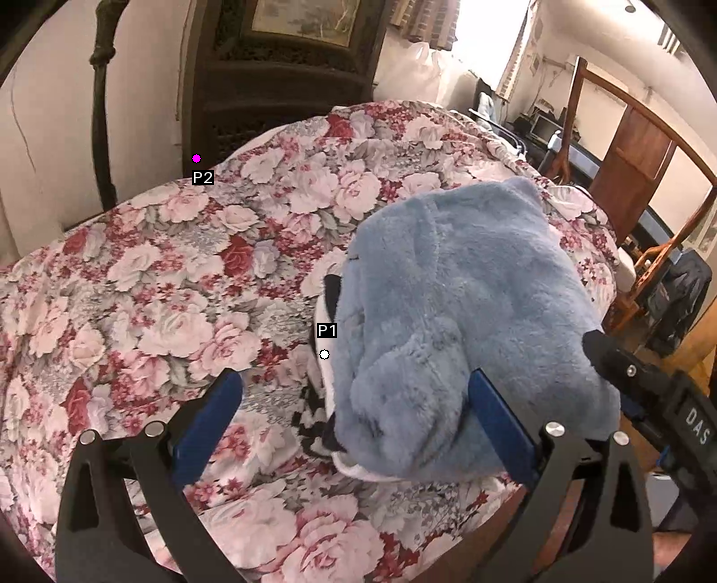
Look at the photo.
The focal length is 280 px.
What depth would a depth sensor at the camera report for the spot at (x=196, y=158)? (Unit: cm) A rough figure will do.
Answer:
58
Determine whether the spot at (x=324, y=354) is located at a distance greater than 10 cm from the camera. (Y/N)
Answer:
Y
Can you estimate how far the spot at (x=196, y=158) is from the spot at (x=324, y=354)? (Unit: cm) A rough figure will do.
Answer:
67
